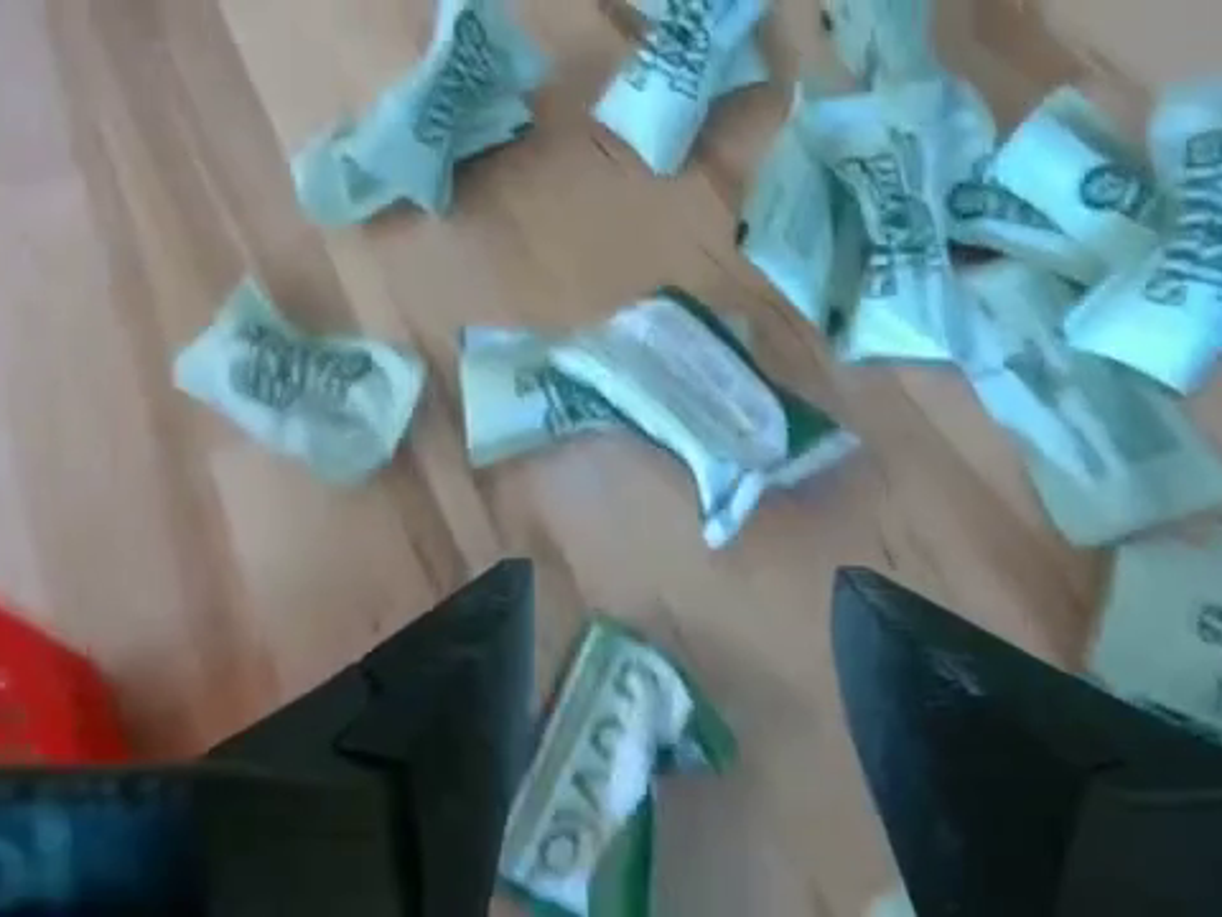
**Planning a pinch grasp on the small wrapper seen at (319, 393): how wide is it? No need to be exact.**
Approximately 1 inch.

